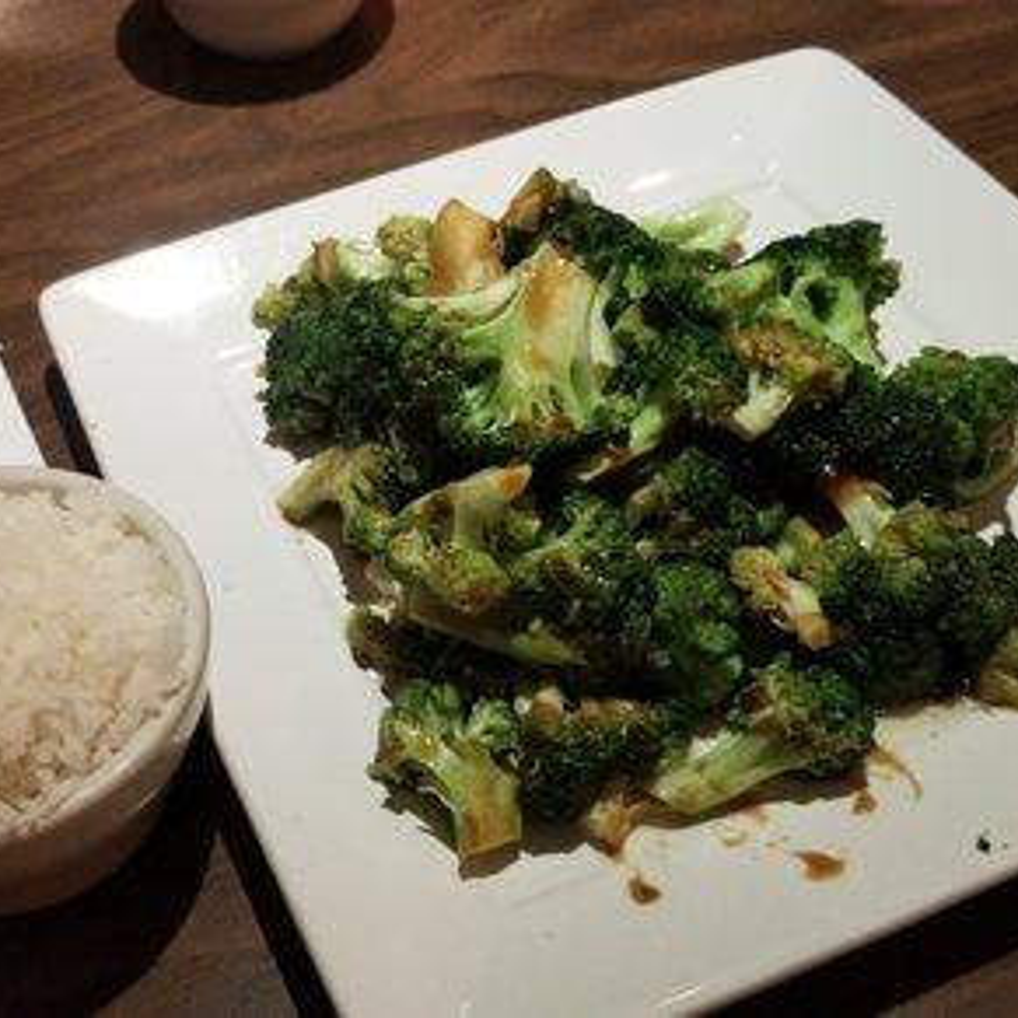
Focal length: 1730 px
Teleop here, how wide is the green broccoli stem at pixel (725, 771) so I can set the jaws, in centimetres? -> 1.3 centimetres
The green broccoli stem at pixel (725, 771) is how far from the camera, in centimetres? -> 39.5 centimetres
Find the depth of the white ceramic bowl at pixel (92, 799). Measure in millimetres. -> 354 millimetres
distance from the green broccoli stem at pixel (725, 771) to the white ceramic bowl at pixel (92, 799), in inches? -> 5.7 inches
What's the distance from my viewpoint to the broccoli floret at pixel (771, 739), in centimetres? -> 39.3 centimetres
